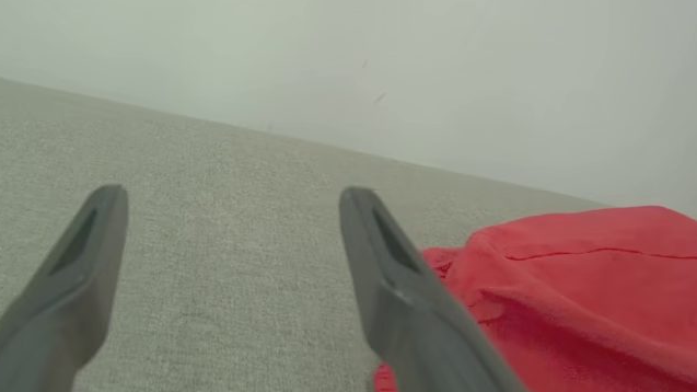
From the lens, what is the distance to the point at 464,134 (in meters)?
0.737

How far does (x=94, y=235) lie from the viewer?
84mm

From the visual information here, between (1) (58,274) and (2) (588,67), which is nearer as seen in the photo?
(1) (58,274)

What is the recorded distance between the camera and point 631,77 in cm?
74.7

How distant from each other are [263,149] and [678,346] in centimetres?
28.5

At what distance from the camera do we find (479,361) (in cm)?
7.6

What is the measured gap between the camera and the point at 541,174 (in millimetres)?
793

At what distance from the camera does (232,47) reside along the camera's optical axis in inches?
23.93

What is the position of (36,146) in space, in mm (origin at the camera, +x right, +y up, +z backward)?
(-206, 34, -319)

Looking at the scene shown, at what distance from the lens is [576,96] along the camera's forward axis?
0.745 metres

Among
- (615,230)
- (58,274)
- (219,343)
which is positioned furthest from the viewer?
(615,230)

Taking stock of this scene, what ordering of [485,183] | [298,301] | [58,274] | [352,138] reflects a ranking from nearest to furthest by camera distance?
[58,274]
[298,301]
[485,183]
[352,138]

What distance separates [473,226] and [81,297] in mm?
374

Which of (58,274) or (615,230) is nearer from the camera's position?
(58,274)

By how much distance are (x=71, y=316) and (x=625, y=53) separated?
2.551ft

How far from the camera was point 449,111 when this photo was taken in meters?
0.714

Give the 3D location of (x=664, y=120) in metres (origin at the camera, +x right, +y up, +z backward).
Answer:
(0.404, 0.099, -0.793)

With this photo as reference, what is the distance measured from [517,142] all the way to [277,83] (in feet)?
1.075

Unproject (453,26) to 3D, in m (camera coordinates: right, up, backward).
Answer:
(0.120, 0.198, -0.661)

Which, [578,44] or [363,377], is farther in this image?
[578,44]

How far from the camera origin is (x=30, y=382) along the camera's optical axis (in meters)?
0.060

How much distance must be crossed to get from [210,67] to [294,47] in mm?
102

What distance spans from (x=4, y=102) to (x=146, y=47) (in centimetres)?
24.7
